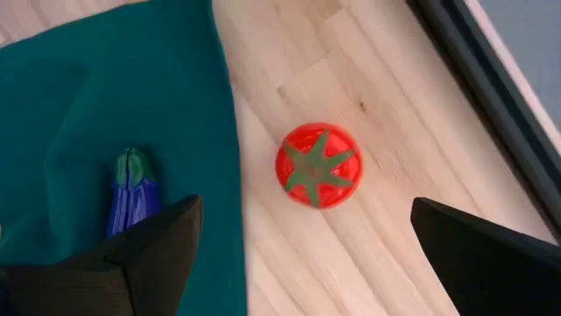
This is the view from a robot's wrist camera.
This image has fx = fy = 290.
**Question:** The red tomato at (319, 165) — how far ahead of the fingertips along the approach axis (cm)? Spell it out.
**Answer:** six centimetres

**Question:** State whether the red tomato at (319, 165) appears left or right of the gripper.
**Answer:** right

